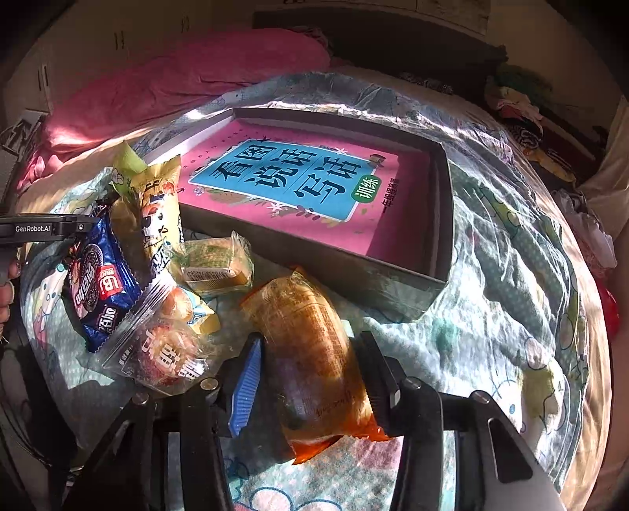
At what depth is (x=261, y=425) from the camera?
10.1cm

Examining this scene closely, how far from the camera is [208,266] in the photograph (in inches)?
4.44

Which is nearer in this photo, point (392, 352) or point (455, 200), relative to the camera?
point (392, 352)

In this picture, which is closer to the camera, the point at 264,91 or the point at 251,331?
the point at 251,331

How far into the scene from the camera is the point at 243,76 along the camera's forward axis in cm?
54.0

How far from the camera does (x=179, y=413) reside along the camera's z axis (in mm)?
65

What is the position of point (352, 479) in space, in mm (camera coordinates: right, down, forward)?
(19, 95, 81)

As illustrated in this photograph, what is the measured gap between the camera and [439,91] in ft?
3.418

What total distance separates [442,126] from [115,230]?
0.584m

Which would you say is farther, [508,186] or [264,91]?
[264,91]

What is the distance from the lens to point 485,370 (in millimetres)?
115

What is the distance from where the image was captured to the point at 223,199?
190 mm

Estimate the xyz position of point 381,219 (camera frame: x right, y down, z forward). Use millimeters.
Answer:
(53, -42, 176)

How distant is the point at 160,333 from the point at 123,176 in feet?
0.466

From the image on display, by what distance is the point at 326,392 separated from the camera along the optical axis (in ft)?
0.302

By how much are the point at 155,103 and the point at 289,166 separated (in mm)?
549

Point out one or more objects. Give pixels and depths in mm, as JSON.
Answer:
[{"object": "orange-wrapped snack", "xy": [315, 353], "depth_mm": 100}, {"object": "gray box", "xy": [444, 220], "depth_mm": 150}]

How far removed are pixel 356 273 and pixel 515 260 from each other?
0.163 m
